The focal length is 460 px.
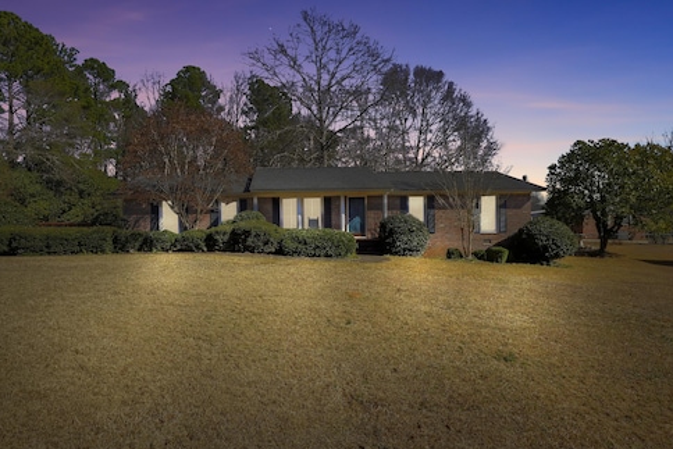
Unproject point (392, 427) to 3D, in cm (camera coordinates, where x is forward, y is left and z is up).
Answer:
(409, -48, -176)

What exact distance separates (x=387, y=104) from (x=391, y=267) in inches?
1075

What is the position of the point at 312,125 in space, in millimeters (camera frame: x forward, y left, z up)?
(34016, 1846, 7293)

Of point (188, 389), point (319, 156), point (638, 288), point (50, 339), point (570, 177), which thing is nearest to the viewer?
point (188, 389)

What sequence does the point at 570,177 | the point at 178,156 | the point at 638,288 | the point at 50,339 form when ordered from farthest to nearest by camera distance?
the point at 570,177 → the point at 178,156 → the point at 638,288 → the point at 50,339

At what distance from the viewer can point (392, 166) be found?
126 feet

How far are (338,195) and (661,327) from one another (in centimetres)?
1628

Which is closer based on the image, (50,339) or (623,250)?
(50,339)

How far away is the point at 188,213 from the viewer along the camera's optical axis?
901 inches

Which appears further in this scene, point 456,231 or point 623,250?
point 623,250

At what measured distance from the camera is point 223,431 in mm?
3889

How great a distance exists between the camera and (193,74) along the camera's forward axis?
36.9m

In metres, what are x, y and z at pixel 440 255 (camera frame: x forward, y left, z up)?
(21.77, -4.75, -1.40)

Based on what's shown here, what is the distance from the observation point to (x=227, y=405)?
4350 mm

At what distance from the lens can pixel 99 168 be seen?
31424mm

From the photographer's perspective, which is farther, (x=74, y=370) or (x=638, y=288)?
(x=638, y=288)

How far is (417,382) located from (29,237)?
1358cm

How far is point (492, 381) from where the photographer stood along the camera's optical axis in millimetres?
5091

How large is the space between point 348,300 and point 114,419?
16.0ft

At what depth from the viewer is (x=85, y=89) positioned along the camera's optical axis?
3157 centimetres

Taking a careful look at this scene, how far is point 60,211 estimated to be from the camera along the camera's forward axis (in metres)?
25.1

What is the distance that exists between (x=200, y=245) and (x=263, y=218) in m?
6.29

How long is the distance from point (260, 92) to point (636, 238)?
33352 mm
